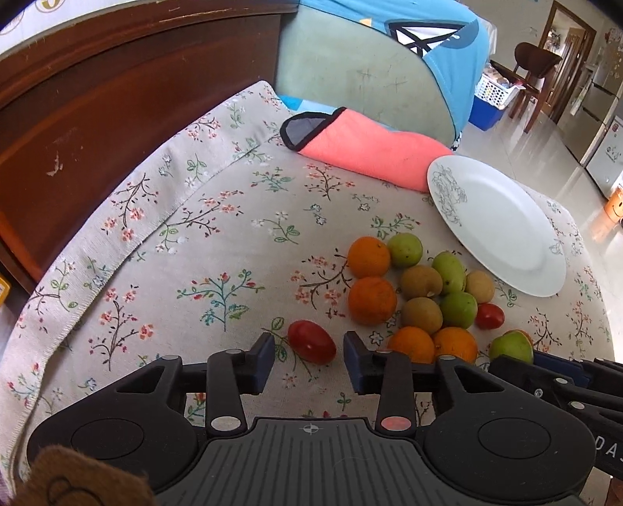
Question: Does the white plate at column 502, row 230 come after or before the image centre in a left-to-right scan?
Answer: After.

Question: If you covered the half of the photo that doesn't show the part of the floral cloth at column 203, row 249, which half would stay visible, right or left?
Answer: Left.

